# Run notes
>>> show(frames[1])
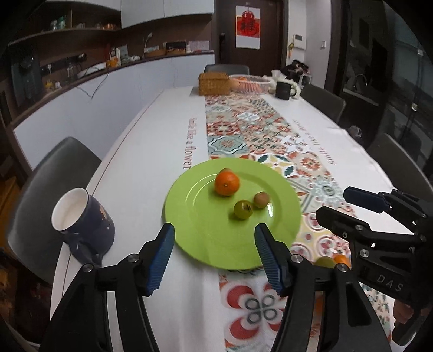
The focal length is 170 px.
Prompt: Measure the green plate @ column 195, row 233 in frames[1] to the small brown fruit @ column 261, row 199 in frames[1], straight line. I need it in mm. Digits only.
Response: 113

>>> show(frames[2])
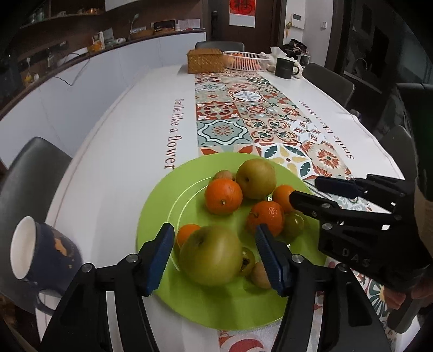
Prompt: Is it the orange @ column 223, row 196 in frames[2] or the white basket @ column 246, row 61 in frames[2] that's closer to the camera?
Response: orange

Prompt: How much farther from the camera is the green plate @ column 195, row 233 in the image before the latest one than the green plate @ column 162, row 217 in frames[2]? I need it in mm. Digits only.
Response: 46

